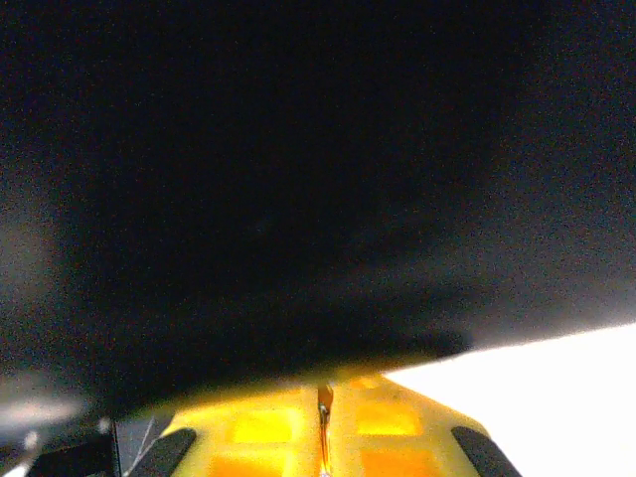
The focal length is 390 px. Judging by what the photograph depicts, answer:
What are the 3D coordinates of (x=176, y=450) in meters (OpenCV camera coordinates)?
(-0.021, 0.032, 0.058)

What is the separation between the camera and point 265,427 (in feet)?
0.238

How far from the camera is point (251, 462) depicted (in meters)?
0.059

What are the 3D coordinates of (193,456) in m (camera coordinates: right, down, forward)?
(-0.018, 0.032, 0.056)

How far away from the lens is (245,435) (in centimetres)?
7.0

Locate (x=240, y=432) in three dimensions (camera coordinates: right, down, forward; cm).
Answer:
(-1.4, 3.5, 6.9)

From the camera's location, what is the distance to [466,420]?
0.065 meters

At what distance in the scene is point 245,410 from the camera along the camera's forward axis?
7.1cm

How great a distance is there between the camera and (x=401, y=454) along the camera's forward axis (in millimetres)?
58

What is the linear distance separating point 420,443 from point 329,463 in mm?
14

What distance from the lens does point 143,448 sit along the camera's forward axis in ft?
0.334

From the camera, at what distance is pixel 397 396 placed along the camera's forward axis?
0.073m

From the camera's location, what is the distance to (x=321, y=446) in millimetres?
62
